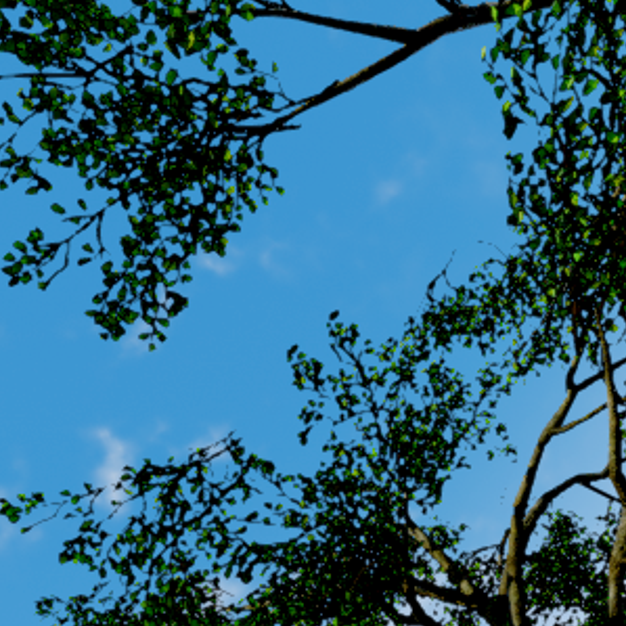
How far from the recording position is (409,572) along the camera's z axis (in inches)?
352

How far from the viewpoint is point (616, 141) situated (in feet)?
17.5

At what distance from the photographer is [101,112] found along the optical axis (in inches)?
373

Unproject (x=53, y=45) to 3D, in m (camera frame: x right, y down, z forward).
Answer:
(-2.46, -2.56, 8.23)

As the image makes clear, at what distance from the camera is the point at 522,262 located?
12238mm

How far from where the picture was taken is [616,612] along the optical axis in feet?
22.1

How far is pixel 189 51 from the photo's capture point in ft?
23.7

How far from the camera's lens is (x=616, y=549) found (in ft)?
21.9

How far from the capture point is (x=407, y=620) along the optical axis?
9.53 m

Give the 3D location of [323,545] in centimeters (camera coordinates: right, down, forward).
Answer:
(18, 319, 882)

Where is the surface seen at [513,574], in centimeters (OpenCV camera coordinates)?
(317, 411, 958)

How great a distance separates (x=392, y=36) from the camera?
8.51 metres
